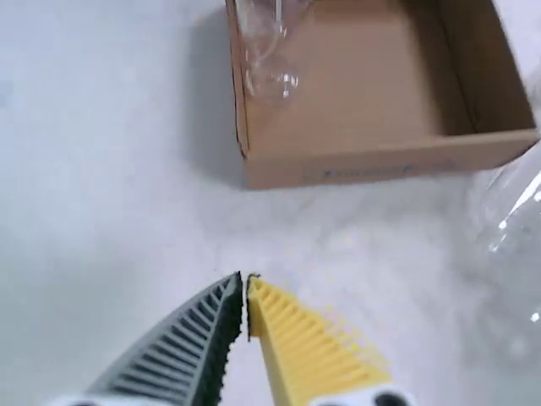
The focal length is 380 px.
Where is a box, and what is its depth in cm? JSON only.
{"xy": [363, 165], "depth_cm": 25.0}
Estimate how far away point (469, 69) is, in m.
0.294
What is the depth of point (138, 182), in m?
0.286
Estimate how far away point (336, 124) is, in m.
0.299
